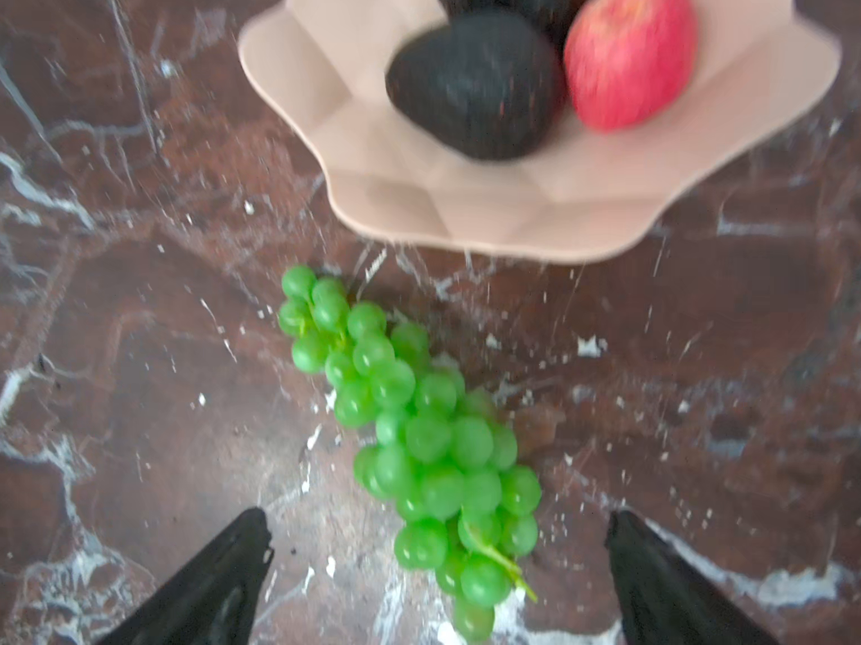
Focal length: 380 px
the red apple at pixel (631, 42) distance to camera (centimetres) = 16.2
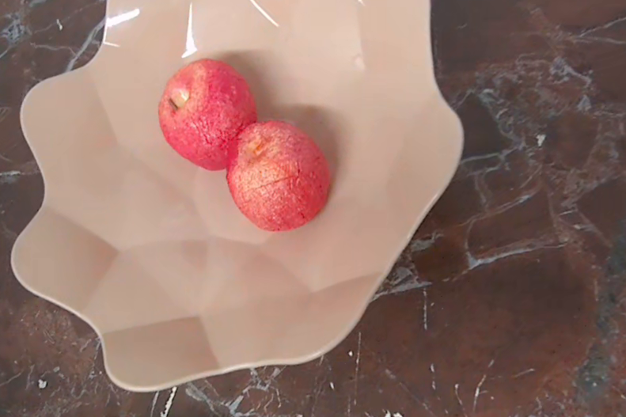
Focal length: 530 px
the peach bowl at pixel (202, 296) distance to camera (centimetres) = 30.7
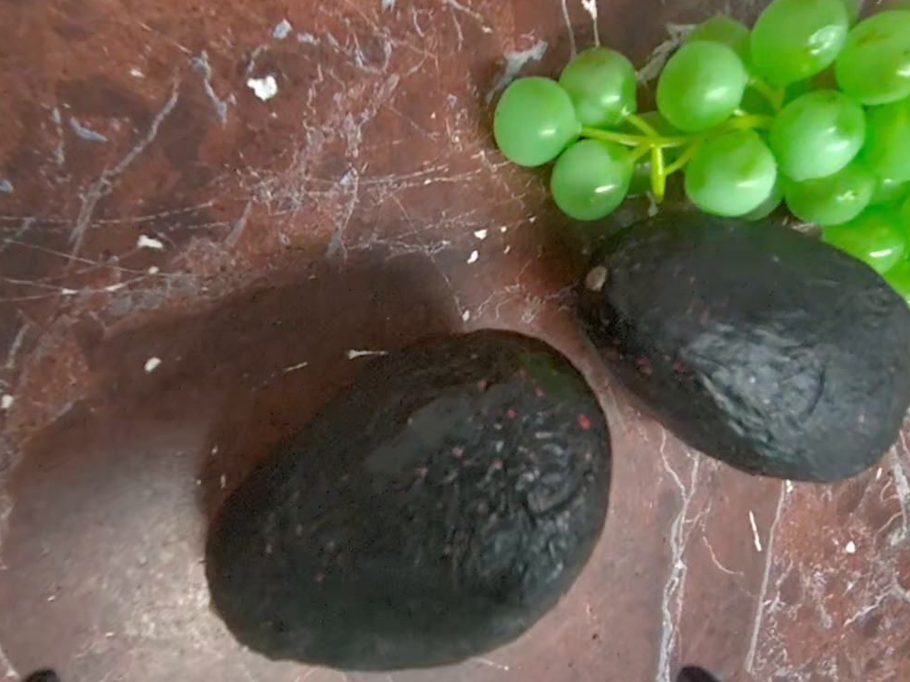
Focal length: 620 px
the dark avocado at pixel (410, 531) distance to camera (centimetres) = 11.1
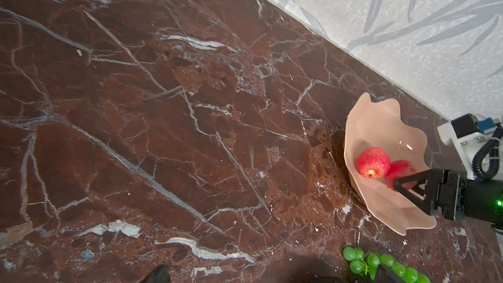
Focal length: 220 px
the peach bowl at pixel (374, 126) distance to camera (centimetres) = 45.8
